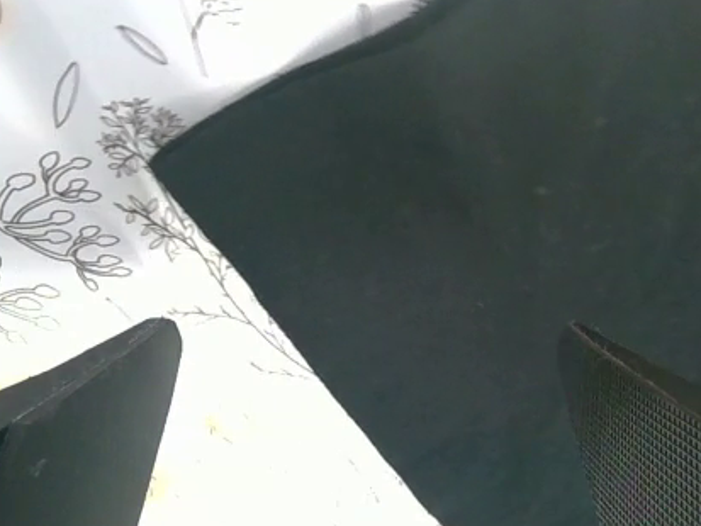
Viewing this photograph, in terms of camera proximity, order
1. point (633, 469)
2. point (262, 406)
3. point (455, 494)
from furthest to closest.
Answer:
point (455, 494)
point (262, 406)
point (633, 469)

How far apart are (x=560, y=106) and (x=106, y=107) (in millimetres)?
107

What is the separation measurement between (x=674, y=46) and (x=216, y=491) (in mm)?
186

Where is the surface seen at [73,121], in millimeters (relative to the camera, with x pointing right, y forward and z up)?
(-56, 136, 29)

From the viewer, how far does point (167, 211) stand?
0.154m

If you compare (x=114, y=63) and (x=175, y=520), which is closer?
(x=114, y=63)

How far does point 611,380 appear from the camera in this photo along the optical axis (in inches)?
4.55

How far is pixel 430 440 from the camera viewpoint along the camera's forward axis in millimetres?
230

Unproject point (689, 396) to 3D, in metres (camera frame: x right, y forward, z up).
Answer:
(0.050, 0.097, -0.020)

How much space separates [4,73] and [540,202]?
132mm

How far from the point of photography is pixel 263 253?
0.168 meters

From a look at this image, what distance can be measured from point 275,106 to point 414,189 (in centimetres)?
4.3

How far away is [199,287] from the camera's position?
0.168m

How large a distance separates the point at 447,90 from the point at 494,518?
0.191 m

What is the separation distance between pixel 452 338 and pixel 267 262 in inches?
2.64

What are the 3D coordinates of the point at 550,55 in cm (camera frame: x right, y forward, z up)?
(4.8, 15.7, 5.0)

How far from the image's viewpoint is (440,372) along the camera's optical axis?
21.1 centimetres

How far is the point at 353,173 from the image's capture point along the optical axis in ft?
0.529

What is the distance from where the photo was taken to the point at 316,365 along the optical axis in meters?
0.195

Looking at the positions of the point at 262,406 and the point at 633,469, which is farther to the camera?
the point at 262,406

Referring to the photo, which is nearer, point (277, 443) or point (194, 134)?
point (194, 134)

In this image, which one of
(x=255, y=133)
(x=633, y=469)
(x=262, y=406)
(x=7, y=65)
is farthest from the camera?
(x=262, y=406)

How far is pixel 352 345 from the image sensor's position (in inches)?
7.64
